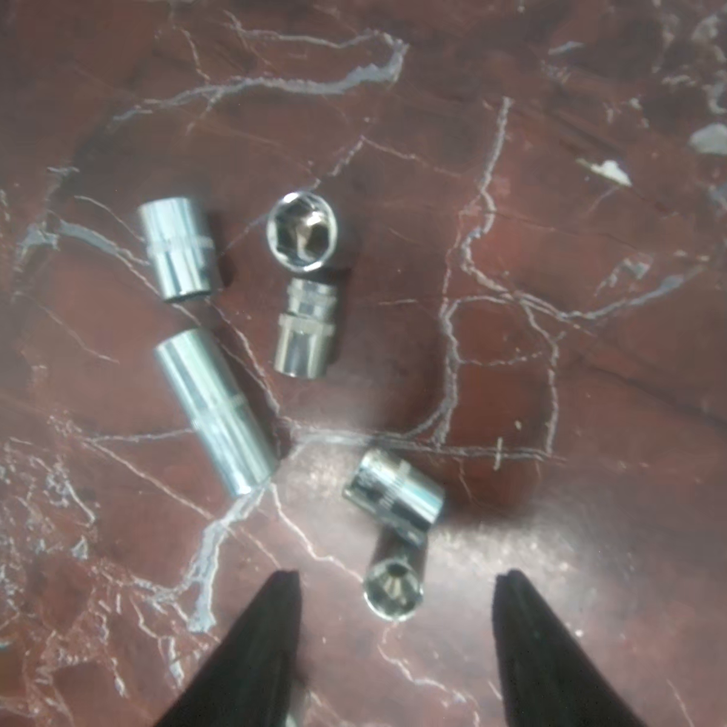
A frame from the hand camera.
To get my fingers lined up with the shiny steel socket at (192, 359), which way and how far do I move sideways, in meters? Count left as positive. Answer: +0.059
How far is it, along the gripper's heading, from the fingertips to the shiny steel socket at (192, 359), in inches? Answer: 1.7
